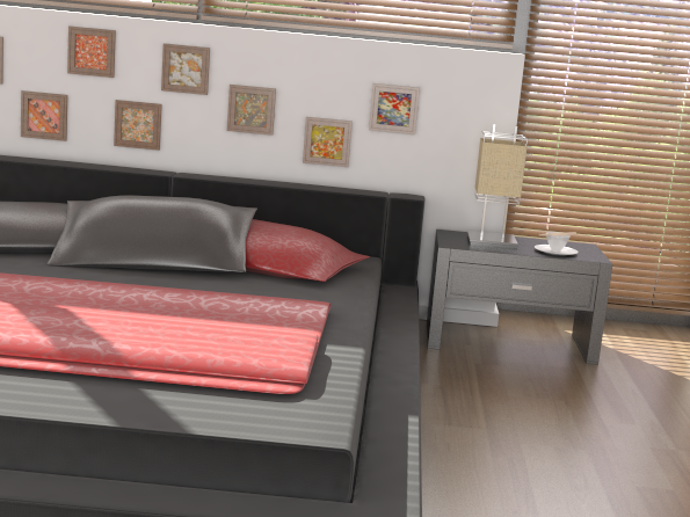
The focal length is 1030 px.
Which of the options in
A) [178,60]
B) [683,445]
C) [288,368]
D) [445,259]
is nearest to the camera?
[288,368]

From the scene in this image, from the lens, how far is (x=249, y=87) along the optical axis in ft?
14.6

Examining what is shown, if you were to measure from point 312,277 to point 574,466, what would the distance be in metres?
1.19

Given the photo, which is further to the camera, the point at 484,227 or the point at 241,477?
the point at 484,227

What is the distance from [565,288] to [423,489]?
1494 mm

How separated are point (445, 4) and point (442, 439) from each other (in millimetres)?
2233

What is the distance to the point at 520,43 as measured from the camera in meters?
4.64

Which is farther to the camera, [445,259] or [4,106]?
[4,106]

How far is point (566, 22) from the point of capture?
457 cm

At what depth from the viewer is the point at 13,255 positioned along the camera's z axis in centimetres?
386

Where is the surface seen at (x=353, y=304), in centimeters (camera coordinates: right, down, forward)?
(3, 16, 358)

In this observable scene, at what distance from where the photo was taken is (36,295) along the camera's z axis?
327 cm

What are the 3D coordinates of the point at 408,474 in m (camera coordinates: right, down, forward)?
(0.16, 0.53, 2.52)

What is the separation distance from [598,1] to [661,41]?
0.34 m

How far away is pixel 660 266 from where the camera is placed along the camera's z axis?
479 cm

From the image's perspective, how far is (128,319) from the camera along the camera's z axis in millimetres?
3010

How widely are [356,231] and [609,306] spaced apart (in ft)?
4.35

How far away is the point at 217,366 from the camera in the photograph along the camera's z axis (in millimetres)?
2697

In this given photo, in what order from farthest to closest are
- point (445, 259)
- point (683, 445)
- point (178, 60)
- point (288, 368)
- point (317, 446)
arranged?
point (178, 60) > point (445, 259) > point (683, 445) > point (288, 368) > point (317, 446)

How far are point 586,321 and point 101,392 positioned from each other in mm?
2325

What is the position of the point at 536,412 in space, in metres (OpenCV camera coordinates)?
(0.67, 0.54, 3.56)

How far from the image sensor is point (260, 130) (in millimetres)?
4482

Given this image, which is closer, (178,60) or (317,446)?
(317,446)
